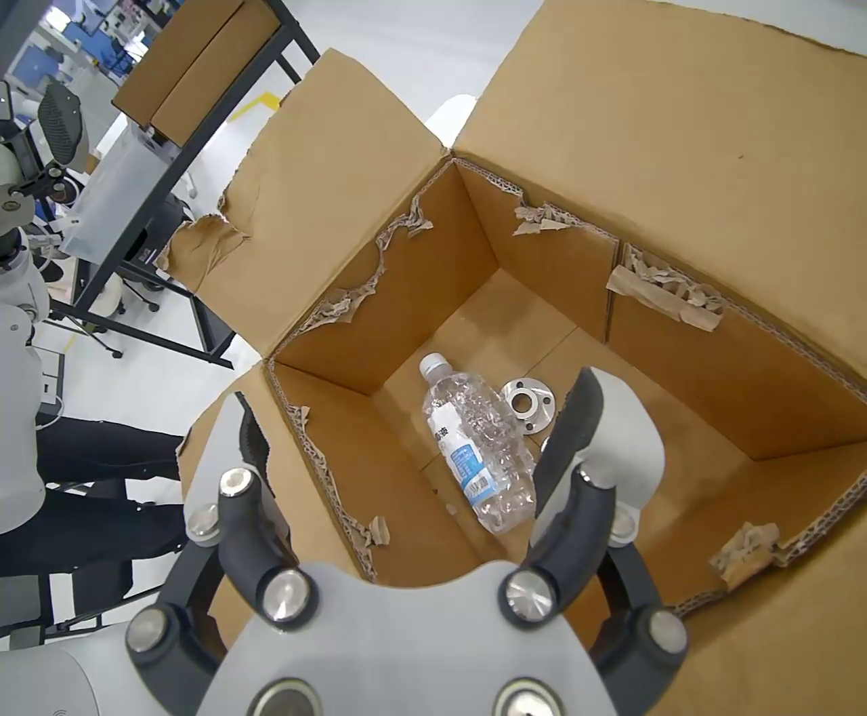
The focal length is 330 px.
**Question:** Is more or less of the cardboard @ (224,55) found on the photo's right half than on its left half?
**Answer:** less

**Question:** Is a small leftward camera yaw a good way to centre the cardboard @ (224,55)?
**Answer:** yes

